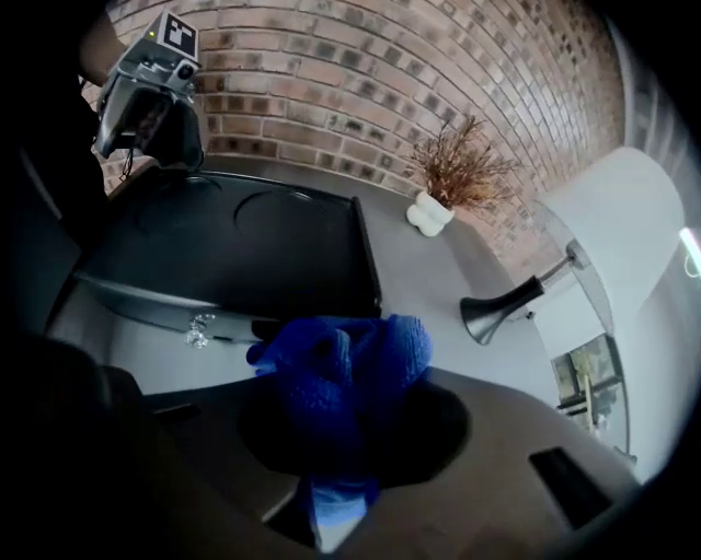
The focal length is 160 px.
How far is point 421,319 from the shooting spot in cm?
22.2

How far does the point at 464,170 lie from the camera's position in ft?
0.763

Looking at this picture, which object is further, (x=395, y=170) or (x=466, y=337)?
(x=395, y=170)

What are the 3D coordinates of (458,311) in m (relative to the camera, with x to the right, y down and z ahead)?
(0.192, 0.061, 0.264)

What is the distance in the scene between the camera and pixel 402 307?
0.222m

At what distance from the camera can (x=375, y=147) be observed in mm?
443

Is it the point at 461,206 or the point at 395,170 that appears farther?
the point at 395,170

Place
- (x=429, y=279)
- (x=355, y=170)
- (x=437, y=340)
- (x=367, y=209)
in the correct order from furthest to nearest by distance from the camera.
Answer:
(x=355, y=170)
(x=367, y=209)
(x=429, y=279)
(x=437, y=340)

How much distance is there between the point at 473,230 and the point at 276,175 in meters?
0.798

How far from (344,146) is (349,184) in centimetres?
17.4

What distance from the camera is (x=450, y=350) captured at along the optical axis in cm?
20.9

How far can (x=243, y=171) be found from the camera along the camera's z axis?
0.271 metres

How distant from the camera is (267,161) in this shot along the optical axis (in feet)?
1.055

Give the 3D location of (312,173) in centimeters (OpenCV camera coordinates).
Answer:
(-9.5, -25.3, 35.5)

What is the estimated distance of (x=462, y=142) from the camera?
0.678 ft

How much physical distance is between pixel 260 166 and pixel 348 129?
0.943ft

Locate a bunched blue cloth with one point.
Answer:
(347,366)

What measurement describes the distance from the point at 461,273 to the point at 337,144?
0.506 m
